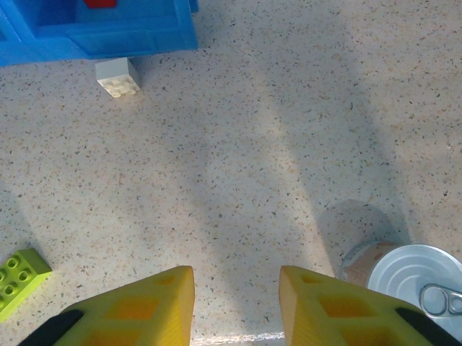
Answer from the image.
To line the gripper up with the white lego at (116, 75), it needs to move 11.1 cm to the left.
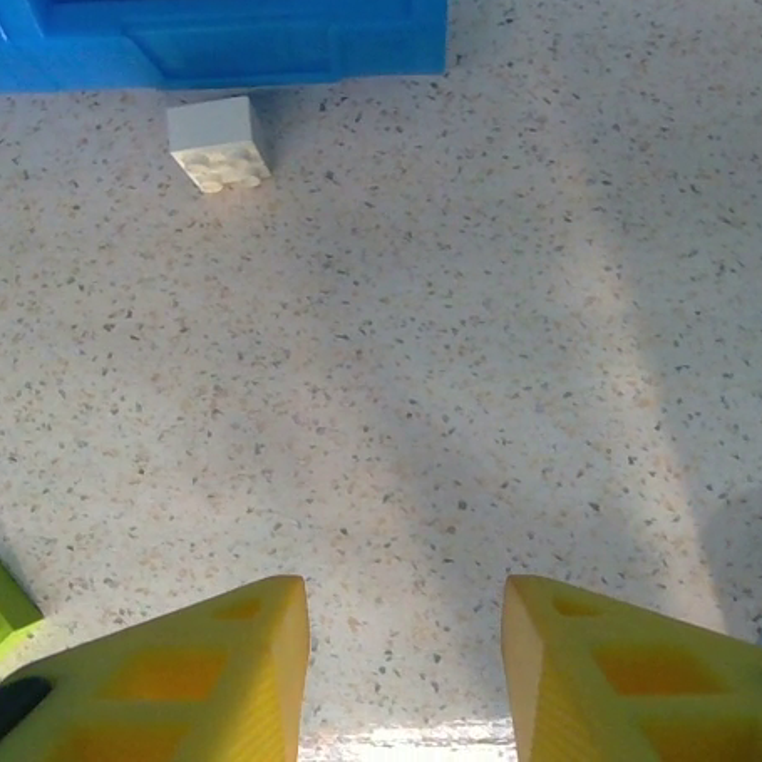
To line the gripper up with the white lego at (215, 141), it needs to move 6.9 cm to the left.
